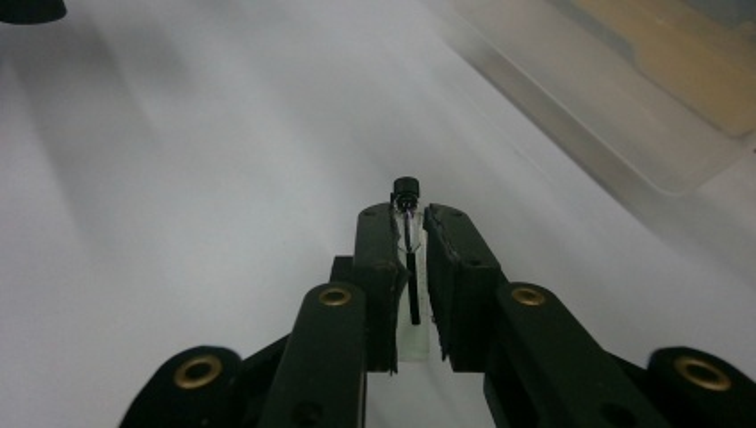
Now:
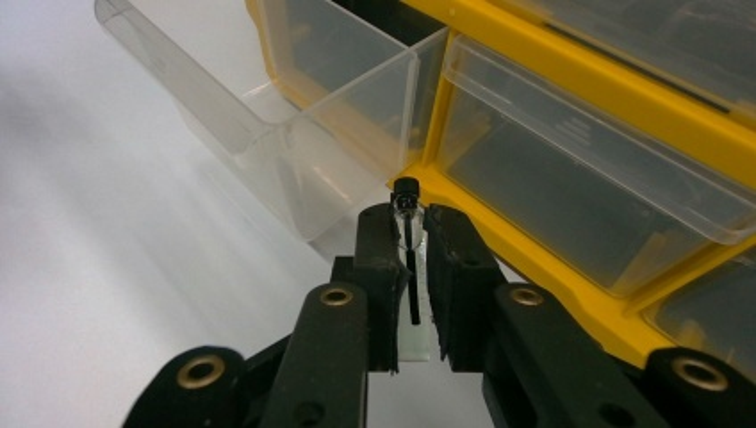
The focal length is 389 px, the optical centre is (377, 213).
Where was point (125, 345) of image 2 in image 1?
hidden
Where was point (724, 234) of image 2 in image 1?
out of view
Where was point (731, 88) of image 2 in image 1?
out of view
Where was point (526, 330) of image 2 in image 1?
on the gripper
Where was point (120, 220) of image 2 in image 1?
[347, 132]
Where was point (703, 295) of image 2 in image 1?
out of view
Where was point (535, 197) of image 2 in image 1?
out of view
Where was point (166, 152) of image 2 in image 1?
[392, 51]
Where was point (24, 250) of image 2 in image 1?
[234, 156]
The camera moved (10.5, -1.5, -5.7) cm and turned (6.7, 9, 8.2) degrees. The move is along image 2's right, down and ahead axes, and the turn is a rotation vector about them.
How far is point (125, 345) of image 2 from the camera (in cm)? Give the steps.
Same point in image 1: hidden, so can't triangulate
Estimated depth ≈ 18.2 cm
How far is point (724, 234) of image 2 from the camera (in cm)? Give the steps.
Same point in image 1: out of view, so can't triangulate
Estimated depth ≈ 11.5 cm
